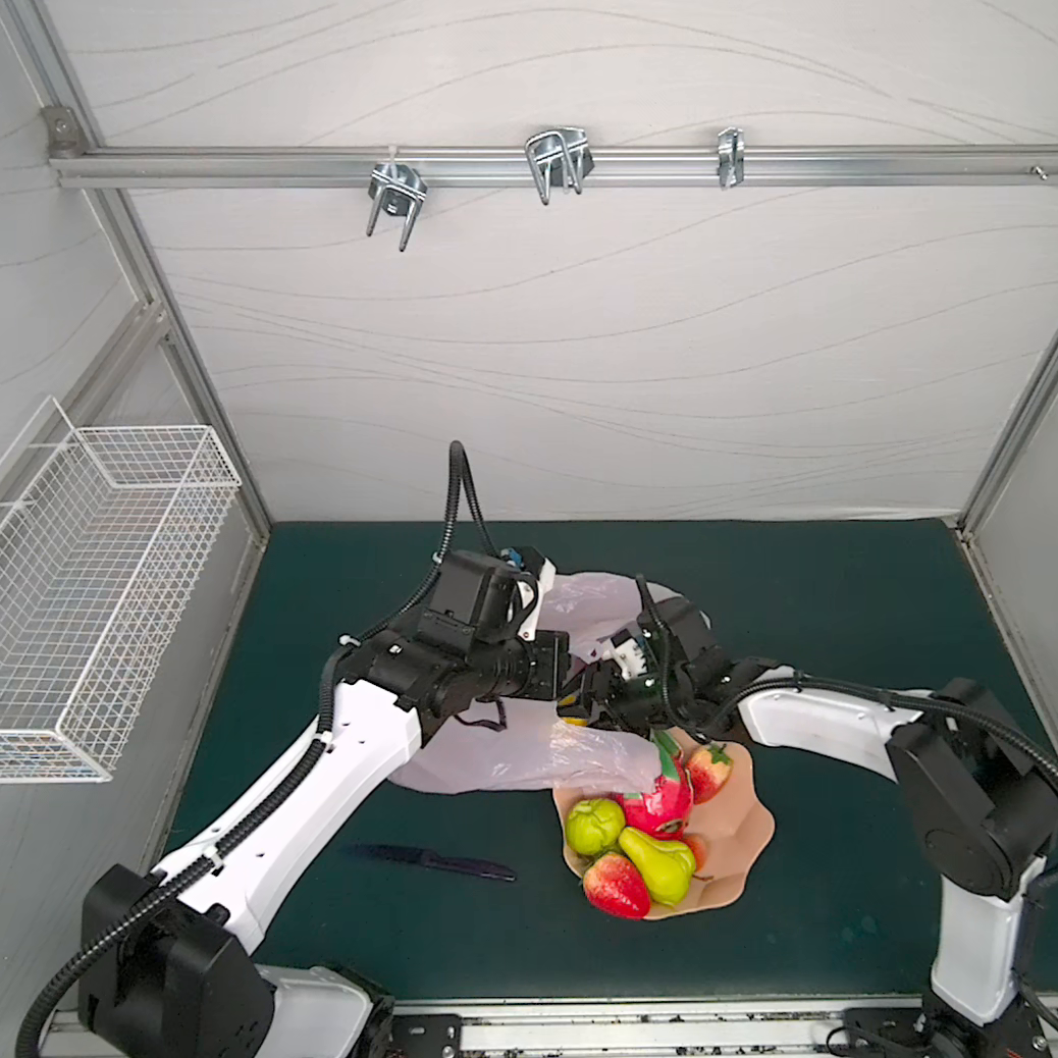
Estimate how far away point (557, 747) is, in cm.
75.3
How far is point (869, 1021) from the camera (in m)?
0.778
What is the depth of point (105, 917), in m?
0.410
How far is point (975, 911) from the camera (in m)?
0.564
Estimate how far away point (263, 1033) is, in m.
0.460
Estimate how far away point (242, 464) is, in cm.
115.7
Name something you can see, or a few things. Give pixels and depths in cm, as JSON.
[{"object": "white wire basket", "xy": [33, 642], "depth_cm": 69.9}, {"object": "dark blue knife", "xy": [488, 869], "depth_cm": 87.2}]
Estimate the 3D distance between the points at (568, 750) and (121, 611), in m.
0.417
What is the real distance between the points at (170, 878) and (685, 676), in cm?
47.3
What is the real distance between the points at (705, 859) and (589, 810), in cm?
15.1
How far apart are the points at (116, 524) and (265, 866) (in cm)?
53.3
